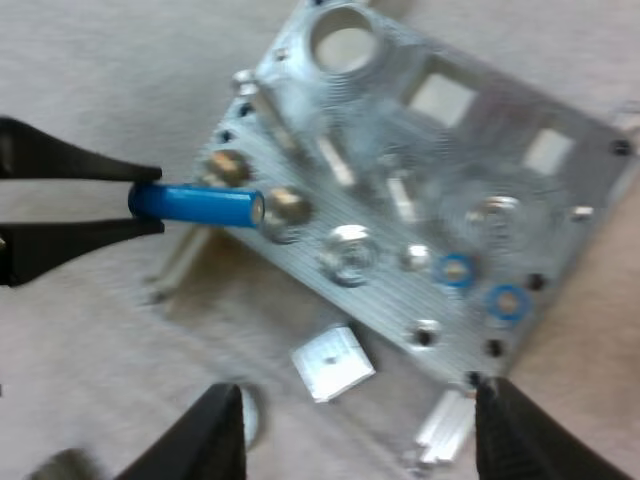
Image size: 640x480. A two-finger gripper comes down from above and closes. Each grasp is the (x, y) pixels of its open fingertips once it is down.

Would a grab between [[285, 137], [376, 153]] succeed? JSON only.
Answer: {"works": false, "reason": "slips"}

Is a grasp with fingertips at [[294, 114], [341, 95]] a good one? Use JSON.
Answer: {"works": false, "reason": "misses"}

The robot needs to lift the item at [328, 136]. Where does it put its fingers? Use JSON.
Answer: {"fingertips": [[303, 185], [356, 105]]}

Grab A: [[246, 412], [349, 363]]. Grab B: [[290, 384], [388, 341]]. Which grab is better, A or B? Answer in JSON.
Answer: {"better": "B", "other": "finger_hits_object"}

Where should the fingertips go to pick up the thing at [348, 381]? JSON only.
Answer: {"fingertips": [[300, 385], [378, 341]]}

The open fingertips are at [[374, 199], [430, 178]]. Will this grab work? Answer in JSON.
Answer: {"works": true}

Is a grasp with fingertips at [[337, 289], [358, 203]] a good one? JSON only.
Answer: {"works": false, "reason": "misses"}

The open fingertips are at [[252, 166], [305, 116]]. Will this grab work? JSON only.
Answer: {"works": false, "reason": "misses"}

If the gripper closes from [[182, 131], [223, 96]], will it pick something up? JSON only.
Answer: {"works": false, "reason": "misses"}

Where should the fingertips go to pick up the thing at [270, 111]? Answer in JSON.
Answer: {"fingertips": [[242, 123], [286, 88]]}

